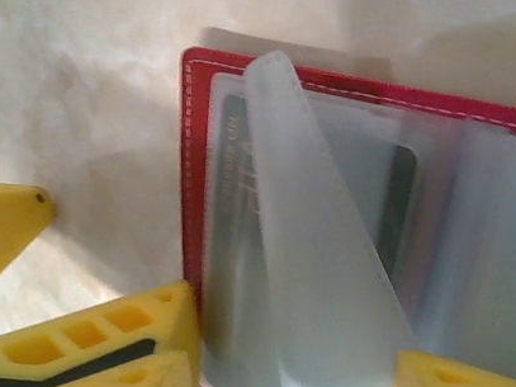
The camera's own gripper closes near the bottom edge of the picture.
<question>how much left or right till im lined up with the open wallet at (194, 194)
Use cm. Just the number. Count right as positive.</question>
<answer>-2.7</answer>
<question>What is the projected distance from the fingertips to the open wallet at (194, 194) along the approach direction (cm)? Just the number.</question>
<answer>5.9</answer>
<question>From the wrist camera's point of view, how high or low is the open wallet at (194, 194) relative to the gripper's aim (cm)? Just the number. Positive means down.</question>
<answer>-0.9</answer>
